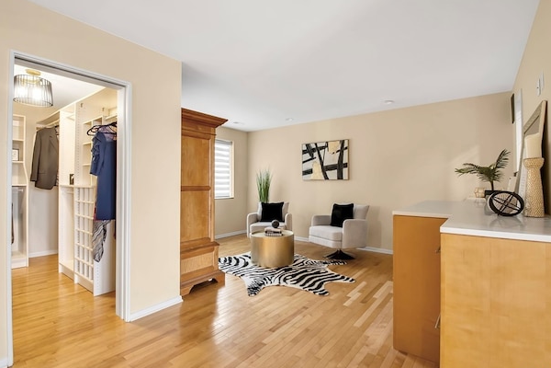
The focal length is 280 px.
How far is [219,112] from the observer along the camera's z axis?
501 cm

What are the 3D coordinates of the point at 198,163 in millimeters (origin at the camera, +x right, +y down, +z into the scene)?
(-890, -239, 3261)

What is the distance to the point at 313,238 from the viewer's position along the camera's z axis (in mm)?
4633

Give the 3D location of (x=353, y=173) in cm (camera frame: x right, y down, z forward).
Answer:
(145, -19, 520)

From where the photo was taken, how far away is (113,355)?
6.37 feet

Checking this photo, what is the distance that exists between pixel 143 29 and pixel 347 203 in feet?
13.6

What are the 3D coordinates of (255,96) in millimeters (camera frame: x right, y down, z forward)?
(-284, -1264, 4059)

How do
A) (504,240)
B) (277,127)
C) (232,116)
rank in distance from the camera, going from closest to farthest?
(504,240)
(232,116)
(277,127)

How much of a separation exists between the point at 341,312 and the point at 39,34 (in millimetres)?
3254

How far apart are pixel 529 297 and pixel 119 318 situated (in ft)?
9.42

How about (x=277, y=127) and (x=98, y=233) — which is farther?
(x=277, y=127)

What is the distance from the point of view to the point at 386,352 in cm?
196

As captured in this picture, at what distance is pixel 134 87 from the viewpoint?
2.51m

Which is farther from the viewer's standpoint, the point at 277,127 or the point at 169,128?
the point at 277,127

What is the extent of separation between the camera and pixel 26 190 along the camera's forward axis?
4028 mm

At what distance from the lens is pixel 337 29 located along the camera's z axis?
2313 millimetres

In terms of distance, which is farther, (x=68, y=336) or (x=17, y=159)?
(x=17, y=159)

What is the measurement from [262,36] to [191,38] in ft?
2.02

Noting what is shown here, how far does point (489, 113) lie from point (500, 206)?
120 inches

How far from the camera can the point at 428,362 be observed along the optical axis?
6.08ft

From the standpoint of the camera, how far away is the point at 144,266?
2.57 meters

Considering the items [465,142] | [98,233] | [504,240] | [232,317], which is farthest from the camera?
[465,142]

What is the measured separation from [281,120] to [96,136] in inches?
135
